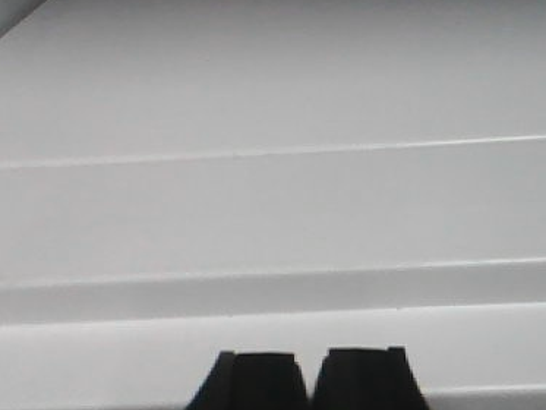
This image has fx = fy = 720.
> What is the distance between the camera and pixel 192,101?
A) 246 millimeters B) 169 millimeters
A
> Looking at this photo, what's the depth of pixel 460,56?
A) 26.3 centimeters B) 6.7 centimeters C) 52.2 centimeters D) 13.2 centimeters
A
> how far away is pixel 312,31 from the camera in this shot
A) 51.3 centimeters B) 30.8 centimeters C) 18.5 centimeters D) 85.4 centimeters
B
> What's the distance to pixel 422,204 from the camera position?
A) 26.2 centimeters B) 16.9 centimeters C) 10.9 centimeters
B
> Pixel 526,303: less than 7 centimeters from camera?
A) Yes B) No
B
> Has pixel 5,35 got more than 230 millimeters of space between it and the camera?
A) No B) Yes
B
